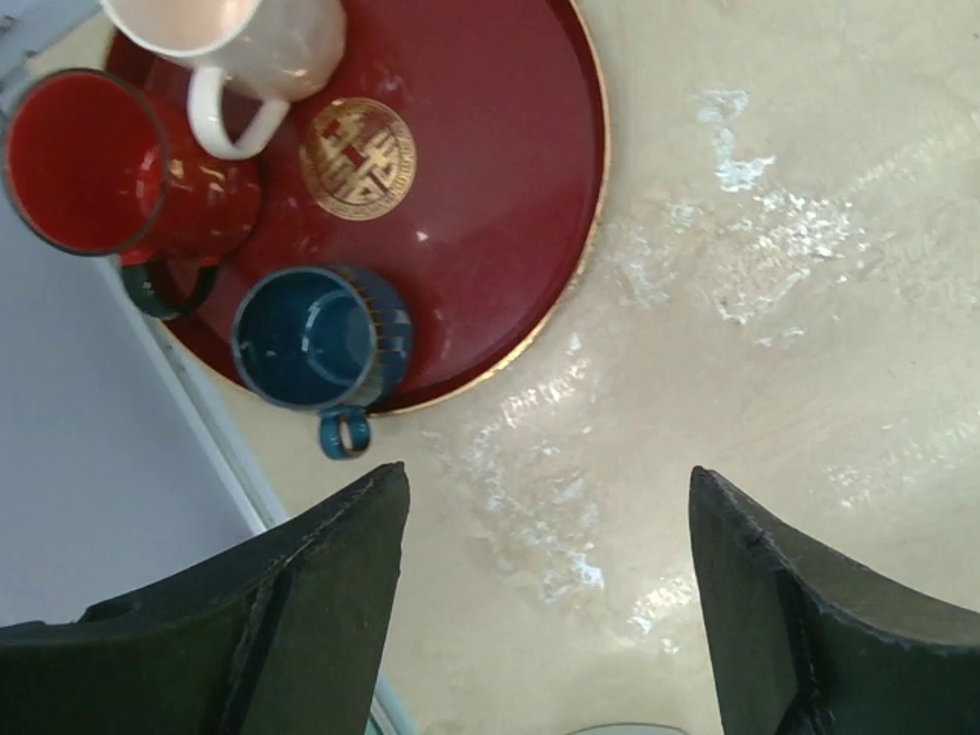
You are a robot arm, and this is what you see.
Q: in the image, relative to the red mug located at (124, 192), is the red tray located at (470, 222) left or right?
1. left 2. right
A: 2. right
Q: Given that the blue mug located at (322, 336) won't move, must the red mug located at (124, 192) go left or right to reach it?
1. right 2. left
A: 1. right
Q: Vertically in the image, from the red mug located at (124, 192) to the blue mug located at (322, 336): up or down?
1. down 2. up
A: 1. down
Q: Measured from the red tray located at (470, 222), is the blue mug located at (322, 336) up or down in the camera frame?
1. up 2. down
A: 2. down
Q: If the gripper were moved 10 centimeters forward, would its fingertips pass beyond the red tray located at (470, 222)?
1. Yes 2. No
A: 2. No
